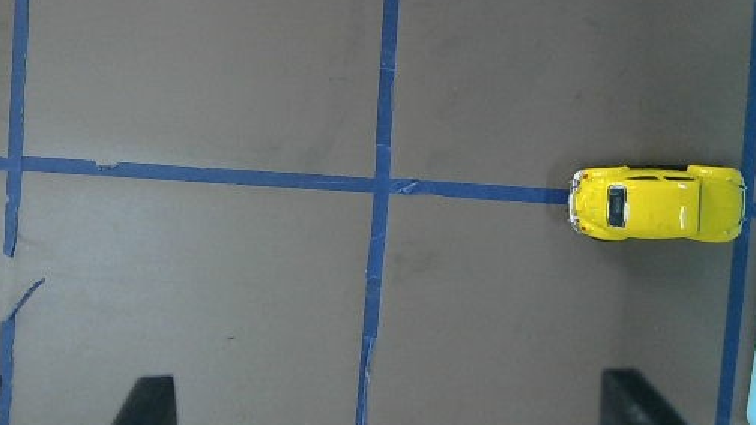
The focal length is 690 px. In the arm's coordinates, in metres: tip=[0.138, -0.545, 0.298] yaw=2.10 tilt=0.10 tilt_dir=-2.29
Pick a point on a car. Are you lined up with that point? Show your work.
Car: pixel (695, 201)
Where the gripper would land: (368, 224)
Gap right in the picture: about 0.196 m
Gap up in the picture: about 0.016 m
Picture right, in the arm's axes = (cos(yaw), sin(yaw)) = (cos(2.10), sin(2.10)) = (-0.505, 0.863)
Picture up, in the arm's axes = (-sin(yaw), cos(yaw)) = (-0.863, -0.505)
Move = gap right * picture right + gap up * picture up = 0.196 * (-0.505, 0.863) + 0.016 * (-0.863, -0.505) = (-0.113, 0.161) m
Target = tip + move = (0.138, -0.545) + (-0.113, 0.161) = (0.025, -0.384) m
Length of the move = sqrt((-0.113)^2 + 0.161^2) = 0.197 m
Lined up (within 0.02 m)? 0.197 >= 0.02, so no
